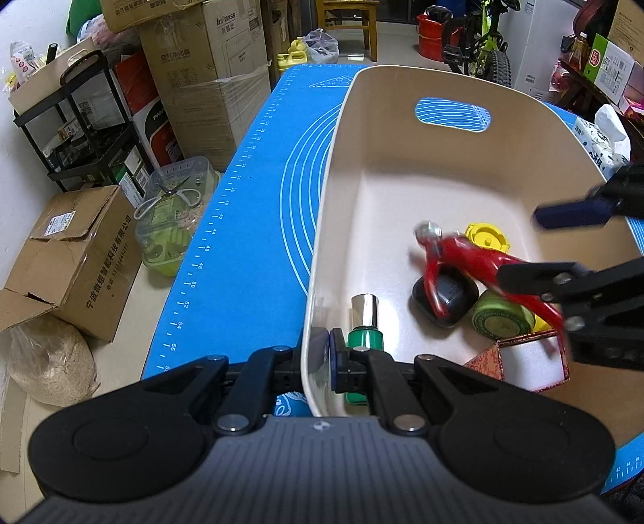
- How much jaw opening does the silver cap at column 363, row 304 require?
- Roughly 1.8 centimetres.
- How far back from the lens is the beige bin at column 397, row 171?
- It's about 31.0 centimetres away.
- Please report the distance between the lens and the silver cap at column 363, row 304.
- 21.0 centimetres.
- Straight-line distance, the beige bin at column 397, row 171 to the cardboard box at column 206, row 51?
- Estimated: 71.3 centimetres.
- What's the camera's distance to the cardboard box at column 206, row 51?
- I'd say 63.7 centimetres.
